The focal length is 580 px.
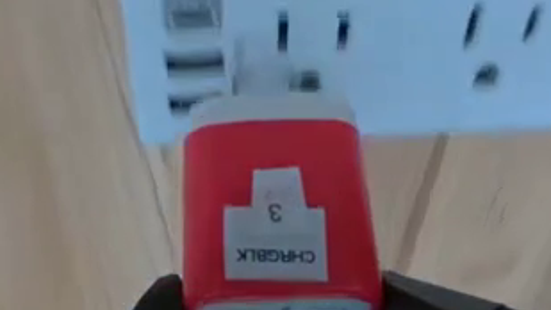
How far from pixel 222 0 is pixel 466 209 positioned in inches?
5.50

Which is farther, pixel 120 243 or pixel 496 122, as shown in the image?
pixel 120 243

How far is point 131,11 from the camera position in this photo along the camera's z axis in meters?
0.118

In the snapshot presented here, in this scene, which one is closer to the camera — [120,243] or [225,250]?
[225,250]

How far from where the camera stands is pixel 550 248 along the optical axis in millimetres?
242

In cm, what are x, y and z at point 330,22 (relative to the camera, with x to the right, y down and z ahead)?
(1.1, -2.8, 12.6)

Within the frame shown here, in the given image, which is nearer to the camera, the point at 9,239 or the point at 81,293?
the point at 9,239

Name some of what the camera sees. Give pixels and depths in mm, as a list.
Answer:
- red USB wall charger (277, 232): 88 mm
- white power strip (437, 27): 131 mm

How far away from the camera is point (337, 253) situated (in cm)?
8.7

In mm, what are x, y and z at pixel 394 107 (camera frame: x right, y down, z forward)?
(28, -11, 142)

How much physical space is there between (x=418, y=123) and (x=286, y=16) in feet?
0.147

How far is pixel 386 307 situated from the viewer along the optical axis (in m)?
0.090

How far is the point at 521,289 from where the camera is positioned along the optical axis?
0.840ft

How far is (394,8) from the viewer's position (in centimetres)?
12.6

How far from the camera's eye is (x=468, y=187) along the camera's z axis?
0.215m

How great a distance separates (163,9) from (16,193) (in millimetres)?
103

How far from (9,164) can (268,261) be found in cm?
12.9

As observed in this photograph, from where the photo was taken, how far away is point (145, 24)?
4.70 inches
